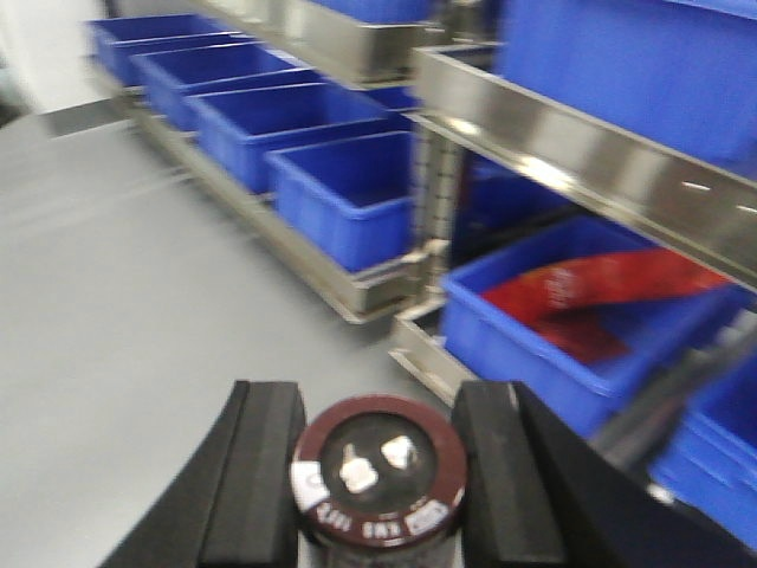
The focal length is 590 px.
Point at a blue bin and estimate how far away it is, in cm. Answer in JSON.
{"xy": [358, 227], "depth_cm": 123.4}
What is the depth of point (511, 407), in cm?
11.7
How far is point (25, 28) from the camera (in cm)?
228.3
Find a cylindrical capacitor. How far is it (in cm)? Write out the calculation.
Position in the image: (380, 472)
Edge pixels: (292, 481), (465, 481)
Size in pixels = 465 - 292 = 173 px
Real size: about 3.1 cm
Distance = focal length * real size / size in pixels = 590 * 3.1 / 173 = 10.6 cm
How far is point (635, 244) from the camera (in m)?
1.31
